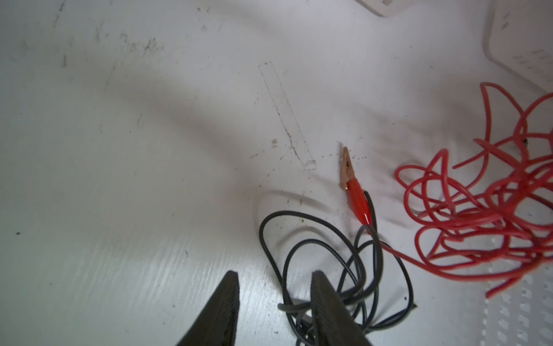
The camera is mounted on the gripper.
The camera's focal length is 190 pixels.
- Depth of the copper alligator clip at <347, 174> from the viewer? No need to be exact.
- The camera is 16 centimetres from the copper alligator clip at <347, 174>.
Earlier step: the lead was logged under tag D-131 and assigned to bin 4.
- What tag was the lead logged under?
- D-131
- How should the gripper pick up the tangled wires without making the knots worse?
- Lift slowly and avoid yanking
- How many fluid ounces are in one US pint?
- There are 16 US fluid ounces in one US pint.
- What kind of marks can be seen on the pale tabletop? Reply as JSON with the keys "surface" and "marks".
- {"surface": "pale tabletop", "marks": "scuffs and small dark specks"}
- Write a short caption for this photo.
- Tangled wires on a scuffed white table
